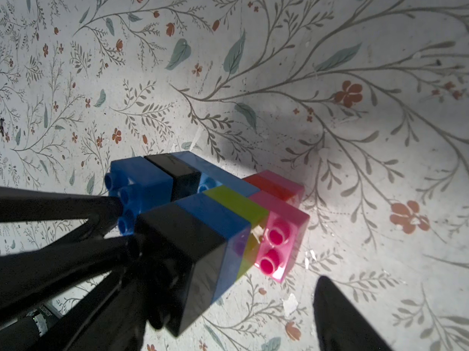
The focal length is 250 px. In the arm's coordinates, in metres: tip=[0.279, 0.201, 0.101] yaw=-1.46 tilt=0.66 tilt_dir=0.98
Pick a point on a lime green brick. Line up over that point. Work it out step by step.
Lime green brick: pixel (236, 203)
Going straight down, the gripper lands at: (275, 249)
Offset right in the picture ~ -0.017 m
Offset up in the picture ~ 0.022 m
Picture right, in the arm's axes = (cos(yaw), sin(yaw)) = (cos(-1.46), sin(-1.46)) = (0.111, -0.994)
Picture up, in the arm's axes = (-sin(yaw), cos(yaw)) = (0.994, 0.111)
Move = offset right * picture right + offset up * picture up = -0.017 * (0.111, -0.994) + 0.022 * (0.994, 0.111) = (0.020, 0.019) m
Goal = tip + move = (0.279, 0.201) + (0.020, 0.019) = (0.299, 0.220) m
Distance to move = sqrt(0.020**2 + 0.019**2) = 0.028 m
Lined up before moving (within 0.02 m)? 0.028 >= 0.02, so no
